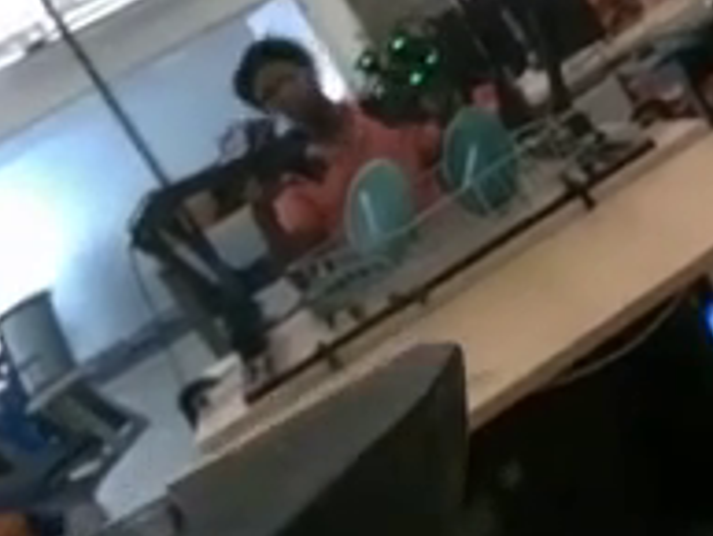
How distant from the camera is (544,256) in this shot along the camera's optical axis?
2301mm

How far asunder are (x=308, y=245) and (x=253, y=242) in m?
0.14

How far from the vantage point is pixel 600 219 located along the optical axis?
2294 millimetres

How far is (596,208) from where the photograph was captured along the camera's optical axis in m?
2.41

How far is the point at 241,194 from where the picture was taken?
3.02 m

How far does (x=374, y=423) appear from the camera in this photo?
0.09 metres

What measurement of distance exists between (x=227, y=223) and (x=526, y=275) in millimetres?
964

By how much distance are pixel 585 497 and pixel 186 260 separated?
115.3 cm

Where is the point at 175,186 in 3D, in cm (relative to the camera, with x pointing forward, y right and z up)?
(300.7, -39.8, 19.5)

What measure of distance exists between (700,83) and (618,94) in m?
0.21

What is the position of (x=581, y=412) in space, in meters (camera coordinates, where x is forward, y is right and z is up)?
(2.367, 0.443, -0.287)

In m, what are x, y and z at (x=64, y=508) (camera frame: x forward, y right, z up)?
(5.085, -1.049, -0.901)

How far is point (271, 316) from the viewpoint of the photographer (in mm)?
2951

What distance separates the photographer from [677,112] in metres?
2.75

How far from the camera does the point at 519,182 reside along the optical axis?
271.3 centimetres

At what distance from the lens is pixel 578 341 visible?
1.75 m

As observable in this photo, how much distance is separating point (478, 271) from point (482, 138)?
0.39 meters
